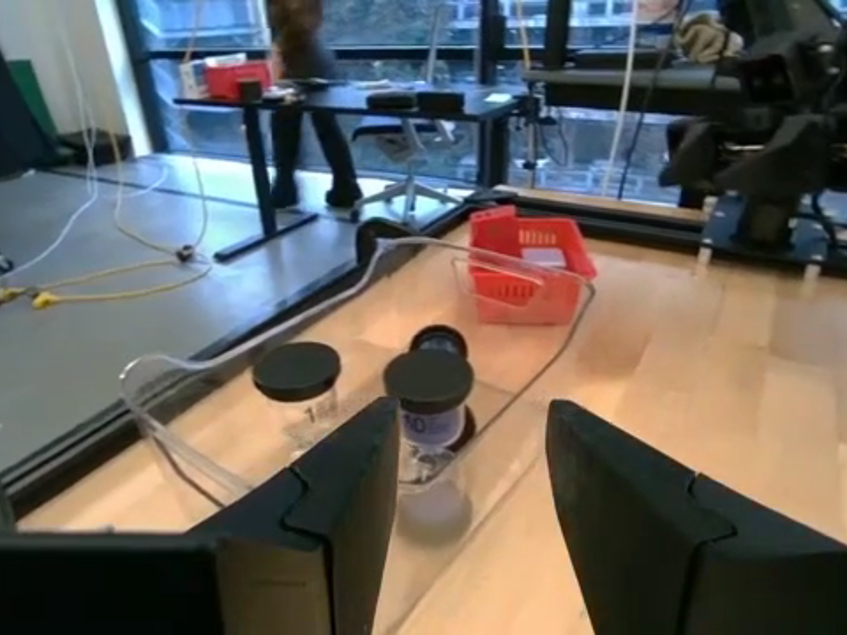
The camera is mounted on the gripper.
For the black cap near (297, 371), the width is 45 millimeters.
